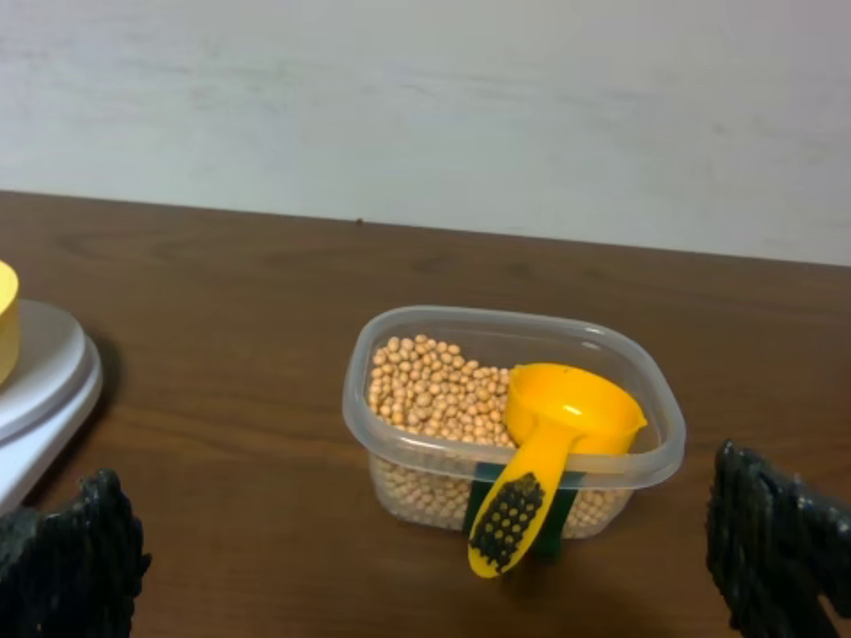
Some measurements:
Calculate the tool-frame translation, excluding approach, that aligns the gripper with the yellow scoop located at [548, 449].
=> right 5.8 centimeters, down 7.8 centimeters
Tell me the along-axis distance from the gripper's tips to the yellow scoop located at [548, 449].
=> about 12.2 centimeters
